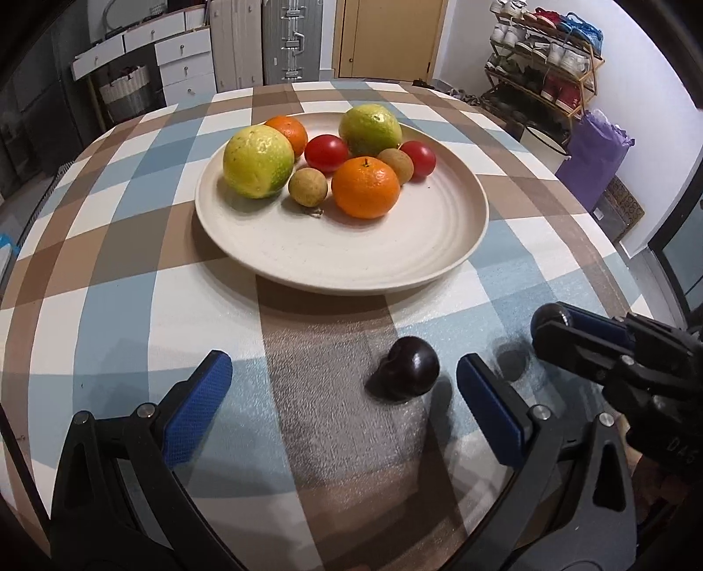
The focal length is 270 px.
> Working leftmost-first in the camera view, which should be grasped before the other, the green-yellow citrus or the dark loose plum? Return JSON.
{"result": "the green-yellow citrus"}
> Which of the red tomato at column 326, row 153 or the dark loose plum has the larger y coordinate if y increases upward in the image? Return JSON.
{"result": "the red tomato"}
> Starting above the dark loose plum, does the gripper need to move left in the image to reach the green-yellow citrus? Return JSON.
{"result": "yes"}
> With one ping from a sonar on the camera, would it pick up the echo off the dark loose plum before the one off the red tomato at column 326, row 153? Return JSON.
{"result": "yes"}
